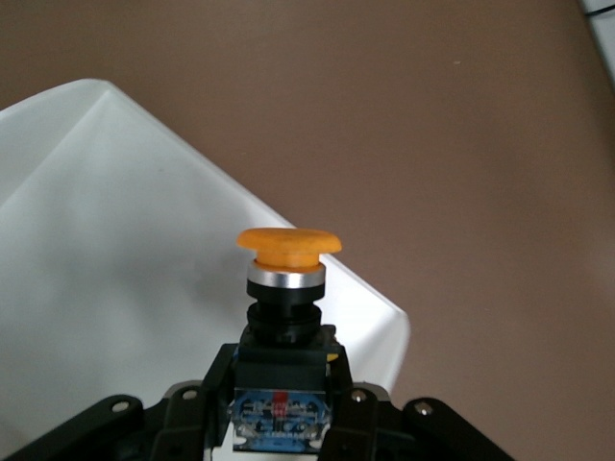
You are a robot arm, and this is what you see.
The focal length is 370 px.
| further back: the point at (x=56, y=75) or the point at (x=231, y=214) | the point at (x=56, y=75) |
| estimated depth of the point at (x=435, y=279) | 0.468 m |
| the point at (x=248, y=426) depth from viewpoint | 0.132 m |
